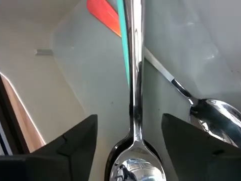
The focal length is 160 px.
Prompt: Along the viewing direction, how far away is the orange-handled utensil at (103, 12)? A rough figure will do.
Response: 13 centimetres.

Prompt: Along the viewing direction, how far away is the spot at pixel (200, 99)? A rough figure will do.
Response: 13 centimetres.

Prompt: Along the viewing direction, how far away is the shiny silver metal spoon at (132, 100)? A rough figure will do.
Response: 11 centimetres.

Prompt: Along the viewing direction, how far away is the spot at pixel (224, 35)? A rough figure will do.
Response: 11 centimetres.

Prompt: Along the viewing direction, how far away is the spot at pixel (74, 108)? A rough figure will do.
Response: 15 centimetres.

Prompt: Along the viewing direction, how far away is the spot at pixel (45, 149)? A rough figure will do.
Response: 6 centimetres.

